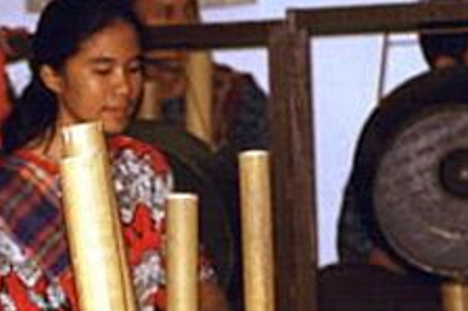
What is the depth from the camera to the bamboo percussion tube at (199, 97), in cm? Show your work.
Edges: (199, 51), (199, 139)
True size across the line of sight ≈ 24.5 cm
Size in pixels = 139 − 51 = 88 px
Focal length ≈ 2020 px
Depth = focal length × true size ÷ size in pixels = 2020 × 24.5 ÷ 88 = 562.4 cm
